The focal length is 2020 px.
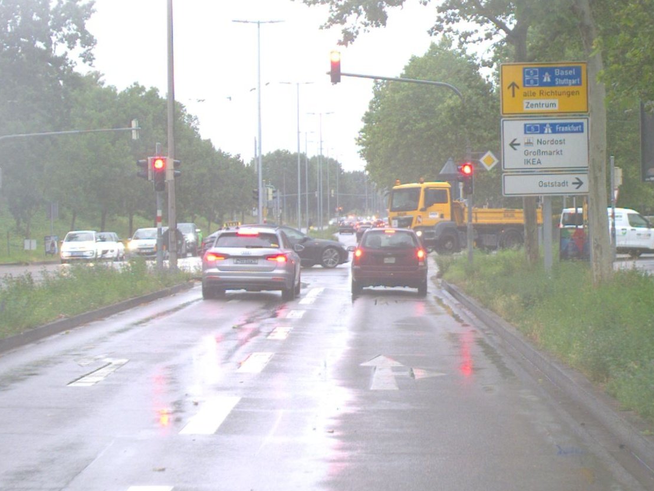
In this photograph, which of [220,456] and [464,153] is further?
[464,153]

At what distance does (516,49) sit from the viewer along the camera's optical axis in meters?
44.4

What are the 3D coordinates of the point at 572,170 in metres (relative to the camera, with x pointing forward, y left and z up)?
(44.46, -5.41, 1.63)

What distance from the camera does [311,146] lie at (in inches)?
1762

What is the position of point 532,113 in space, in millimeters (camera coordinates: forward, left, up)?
(44549, -4545, 2911)

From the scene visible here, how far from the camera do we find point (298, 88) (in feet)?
146

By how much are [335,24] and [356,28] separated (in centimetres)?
49

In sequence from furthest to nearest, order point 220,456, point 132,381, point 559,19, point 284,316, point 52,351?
point 284,316, point 559,19, point 52,351, point 132,381, point 220,456

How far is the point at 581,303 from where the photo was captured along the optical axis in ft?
79.9

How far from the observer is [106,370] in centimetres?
2088

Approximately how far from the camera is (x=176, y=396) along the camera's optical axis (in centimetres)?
1805

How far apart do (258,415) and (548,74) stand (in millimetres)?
29372

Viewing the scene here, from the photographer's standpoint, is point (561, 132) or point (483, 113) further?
point (483, 113)

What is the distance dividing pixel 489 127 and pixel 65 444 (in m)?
35.1

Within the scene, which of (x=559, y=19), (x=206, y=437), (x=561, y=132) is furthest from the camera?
(x=561, y=132)

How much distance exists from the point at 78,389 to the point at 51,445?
443cm

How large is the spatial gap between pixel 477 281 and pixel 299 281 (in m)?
8.37

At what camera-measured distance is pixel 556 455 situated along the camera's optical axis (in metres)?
44.6

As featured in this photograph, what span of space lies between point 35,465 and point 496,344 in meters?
42.5

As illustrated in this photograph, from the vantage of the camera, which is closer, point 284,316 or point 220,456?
point 220,456

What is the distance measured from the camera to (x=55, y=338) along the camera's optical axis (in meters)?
26.0

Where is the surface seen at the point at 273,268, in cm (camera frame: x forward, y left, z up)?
(4012, 105, -46)

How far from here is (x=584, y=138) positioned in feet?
146
